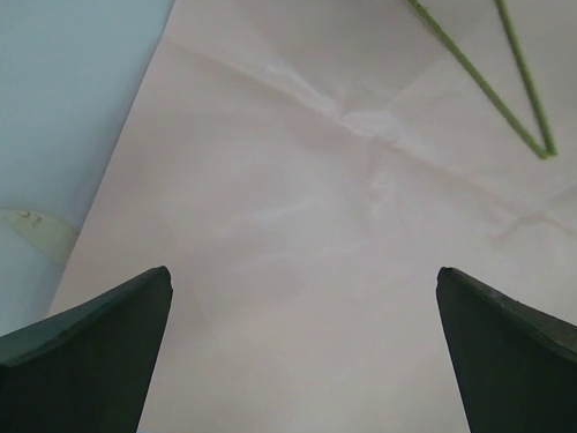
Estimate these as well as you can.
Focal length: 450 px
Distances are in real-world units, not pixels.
The point at (553, 325) lies at a distance from the point at (107, 103) of about 11.5 inches.
Going straight from the point at (407, 335) to the point at (196, 121) covers 9.2 inches.
The range from the camera to the point at (107, 103) is 12.0 inches.
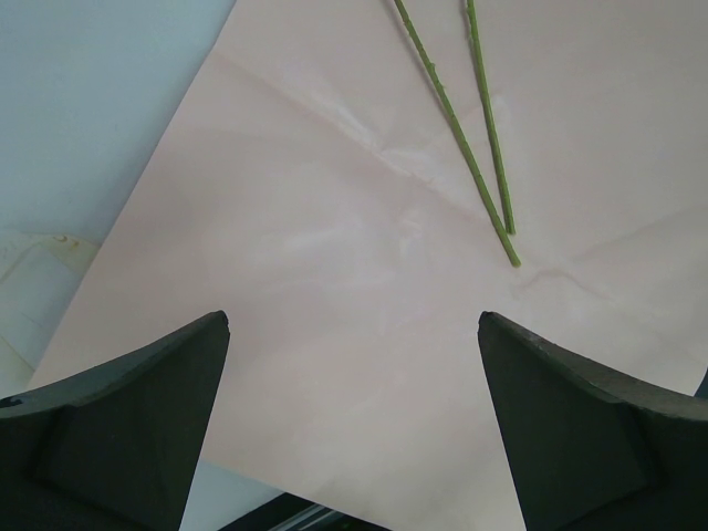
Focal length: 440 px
The point at (106, 383) lies at a distance from the point at (363, 416) of about 11.5 inches.
Going straight from the point at (385, 384) to the point at (329, 232) covers 5.2 inches.
The range from the camera to the point at (363, 416) is 14.0 inches.
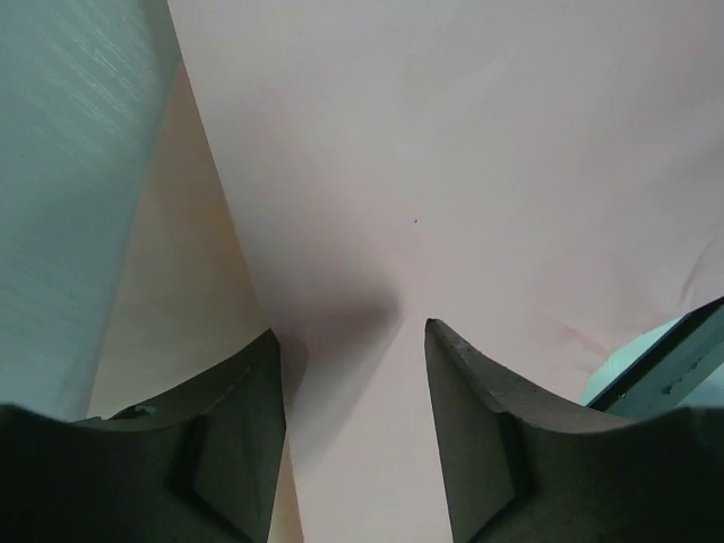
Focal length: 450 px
The point at (46, 212) lies at a distance from the point at (507, 115) of about 5.3 inches.
Going straight from the point at (129, 257) to the point at (444, 360) covers 3.4 inches.
The range from the camera to the point at (664, 70) is 6.8 inches.
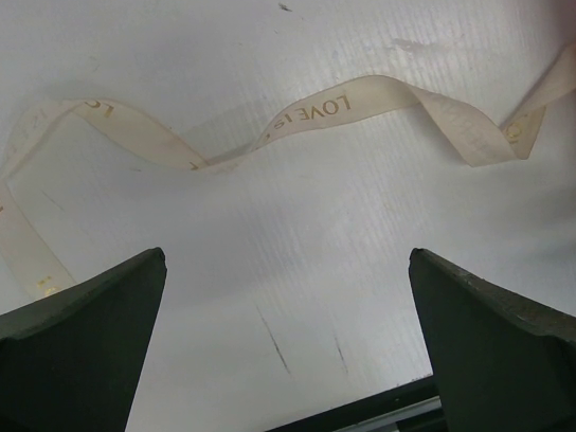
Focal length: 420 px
The point at (204, 99) lies at a distance from the point at (39, 207) of about 4.9 inches.
Going straight from the point at (492, 124) to the point at (405, 192) covers 2.5 inches.
The range from the camera to the point at (131, 19) is 9.0 inches.
